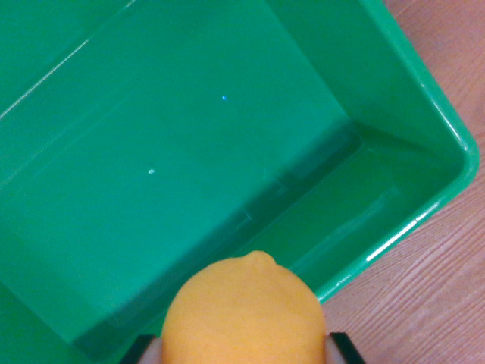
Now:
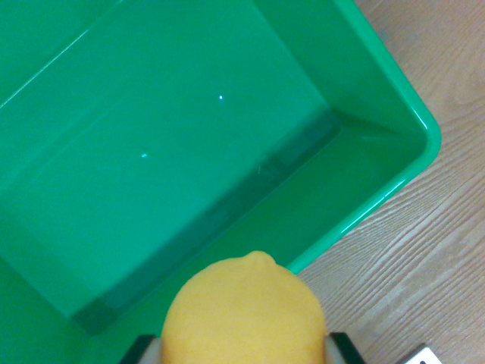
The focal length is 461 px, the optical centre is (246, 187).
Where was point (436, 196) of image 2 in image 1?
[463, 214]
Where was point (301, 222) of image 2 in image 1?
[322, 246]
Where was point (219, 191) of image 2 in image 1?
[231, 208]
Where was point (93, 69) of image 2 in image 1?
[98, 79]
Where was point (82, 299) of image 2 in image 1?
[84, 323]
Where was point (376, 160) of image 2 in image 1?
[404, 179]
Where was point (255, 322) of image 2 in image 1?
moved
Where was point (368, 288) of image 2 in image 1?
[389, 311]
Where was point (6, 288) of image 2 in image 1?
[4, 313]
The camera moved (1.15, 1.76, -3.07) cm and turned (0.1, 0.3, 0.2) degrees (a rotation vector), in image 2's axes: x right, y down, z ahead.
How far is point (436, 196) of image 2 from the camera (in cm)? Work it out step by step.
In image 1: (463, 214)
Lens distortion: small
Without the rotation = (463, 214) rotated by (-0.1, -0.3, -0.2) degrees = (460, 214)
Shift in x = 460 - 436 = 24 px
Pixels from centre = 460 - 246 = 214 px
Depth = (focal length · move right - pixels from centre · move ahead) / shift = (461 · 1.15 - 214 · (-3.07)) / 24 = (530.15 - (-656.98)) / 24 = 1187.13 / 24 = 49.5 cm
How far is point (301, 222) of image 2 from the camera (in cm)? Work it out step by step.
In image 1: (322, 246)
Lens distortion: small
Without the rotation = (322, 246) rotated by (-0.1, -0.3, -0.2) degrees = (320, 247)
Shift in y = 247 - 222 = 25 px
Pixels from centre = 247 - 187 = 60 px
Depth = (focal length · move down - pixels from centre · move ahead) / shift = (461 · 1.76 - 60 · (-3.07)) / 25 = (811.36 - (-184.2)) / 25 = 995.56 / 25 = 39.8 cm
